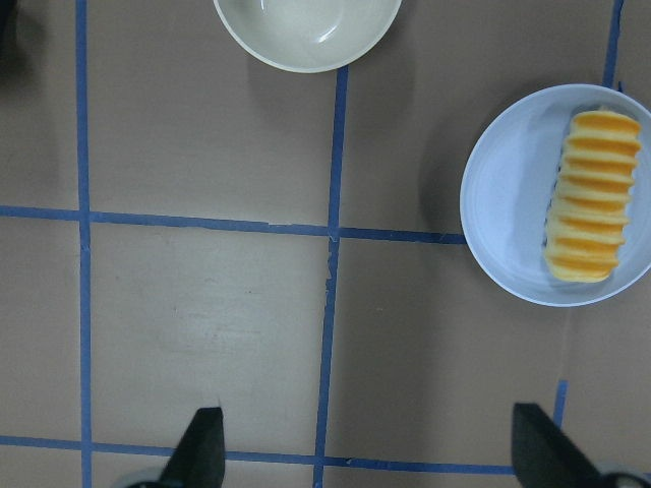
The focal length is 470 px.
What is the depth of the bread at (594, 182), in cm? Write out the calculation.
True span: about 15.0 cm
Opposite edges: (575, 281), (609, 110)
Apparent span = sqrt((609 - 575)^2 + (281 - 110)^2) = 174 px
Depth = focal length * true span / apparent span = 470 * 15.0 / 174 = 40.5 cm
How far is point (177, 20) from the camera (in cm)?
42.4
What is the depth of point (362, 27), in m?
0.388
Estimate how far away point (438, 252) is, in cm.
45.6
